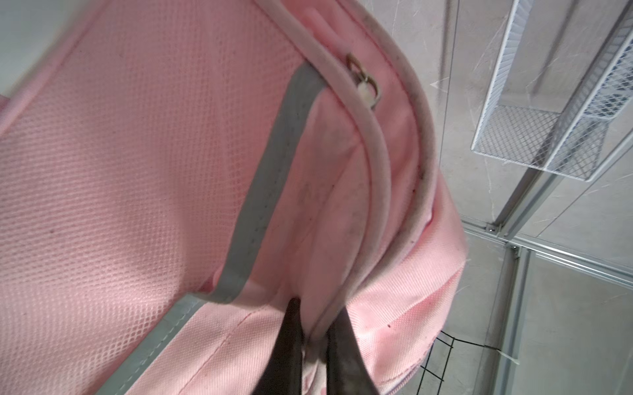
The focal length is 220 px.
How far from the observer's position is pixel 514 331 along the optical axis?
1.760 ft

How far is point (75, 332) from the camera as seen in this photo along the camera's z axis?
81 mm

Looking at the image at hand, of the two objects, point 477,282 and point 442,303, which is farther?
point 477,282

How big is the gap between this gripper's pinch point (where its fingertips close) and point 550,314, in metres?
0.763

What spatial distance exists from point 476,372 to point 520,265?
0.280 meters

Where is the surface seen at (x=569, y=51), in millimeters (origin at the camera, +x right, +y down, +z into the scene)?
(334, -168, 290)

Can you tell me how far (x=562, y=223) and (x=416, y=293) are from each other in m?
0.670

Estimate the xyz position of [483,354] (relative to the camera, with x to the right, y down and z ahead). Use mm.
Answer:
(413, 384, 545)

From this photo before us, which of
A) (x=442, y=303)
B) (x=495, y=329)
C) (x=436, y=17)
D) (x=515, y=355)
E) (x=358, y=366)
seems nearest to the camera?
(x=358, y=366)

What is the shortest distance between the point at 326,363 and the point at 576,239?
31.12 inches

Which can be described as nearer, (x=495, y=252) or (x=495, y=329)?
(x=495, y=329)

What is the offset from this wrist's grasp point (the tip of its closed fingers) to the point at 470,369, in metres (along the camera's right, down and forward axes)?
(0.377, 0.364, 0.445)

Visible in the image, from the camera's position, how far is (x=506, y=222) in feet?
1.898

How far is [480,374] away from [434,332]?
625mm

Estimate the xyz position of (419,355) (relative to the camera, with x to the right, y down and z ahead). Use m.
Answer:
(0.058, 0.087, 0.123)

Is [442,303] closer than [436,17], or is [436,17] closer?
[442,303]

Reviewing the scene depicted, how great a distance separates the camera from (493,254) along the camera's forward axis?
645 mm

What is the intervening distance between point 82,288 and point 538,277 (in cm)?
85.7

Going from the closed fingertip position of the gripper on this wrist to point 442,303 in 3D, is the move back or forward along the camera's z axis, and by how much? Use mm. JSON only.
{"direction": "forward", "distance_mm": 23}

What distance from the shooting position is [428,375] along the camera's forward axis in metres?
0.556

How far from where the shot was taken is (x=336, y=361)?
0.062m

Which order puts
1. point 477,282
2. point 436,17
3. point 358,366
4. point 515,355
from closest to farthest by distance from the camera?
point 358,366 → point 436,17 → point 515,355 → point 477,282

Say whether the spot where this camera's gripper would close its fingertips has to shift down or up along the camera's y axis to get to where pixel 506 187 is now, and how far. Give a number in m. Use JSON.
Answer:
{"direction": "up", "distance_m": 0.052}

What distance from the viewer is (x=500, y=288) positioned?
59.9cm

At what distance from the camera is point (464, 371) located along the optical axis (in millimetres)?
541

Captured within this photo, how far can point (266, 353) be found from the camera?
0.443 feet

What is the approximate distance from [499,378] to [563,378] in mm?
123
